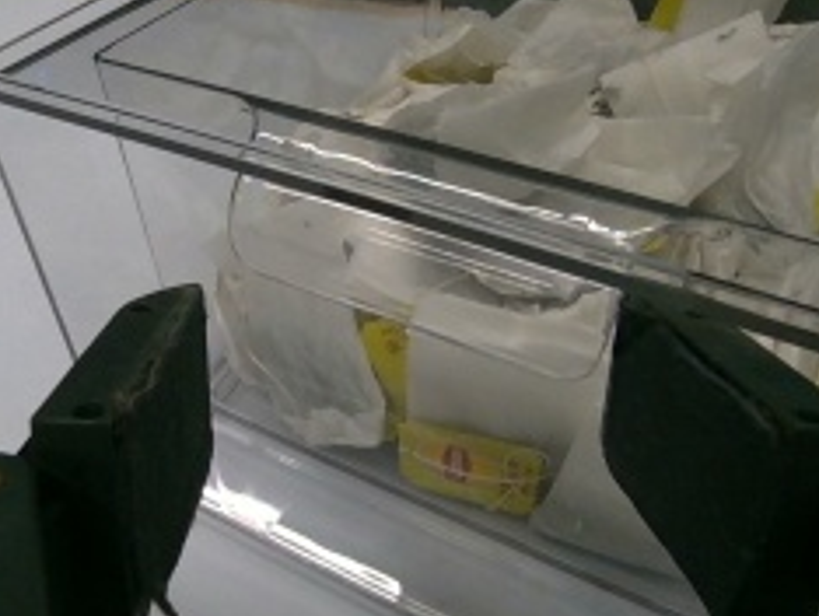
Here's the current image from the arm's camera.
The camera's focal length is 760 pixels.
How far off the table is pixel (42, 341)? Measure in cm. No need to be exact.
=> 0
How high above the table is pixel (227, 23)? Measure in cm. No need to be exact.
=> 10
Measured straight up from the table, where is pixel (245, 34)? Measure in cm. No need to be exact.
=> 9
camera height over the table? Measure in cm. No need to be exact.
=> 17
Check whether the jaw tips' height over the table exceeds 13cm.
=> No.
